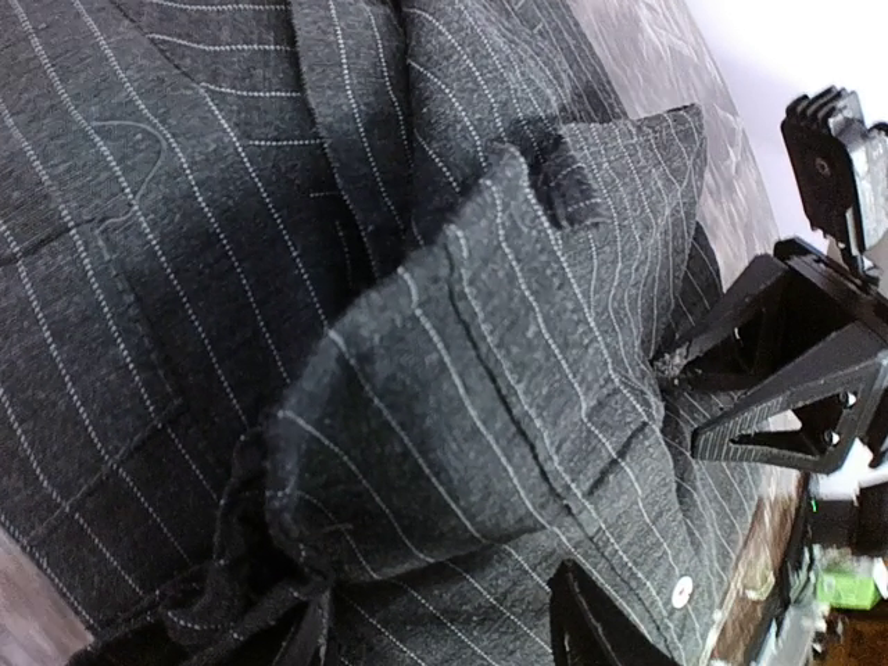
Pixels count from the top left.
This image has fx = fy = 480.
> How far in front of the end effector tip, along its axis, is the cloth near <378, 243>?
5.1 centimeters
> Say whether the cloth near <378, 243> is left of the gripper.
Yes
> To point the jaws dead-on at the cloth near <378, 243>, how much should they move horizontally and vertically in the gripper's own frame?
1.6 centimeters left; 6.1 centimeters up
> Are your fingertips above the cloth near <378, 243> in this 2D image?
No
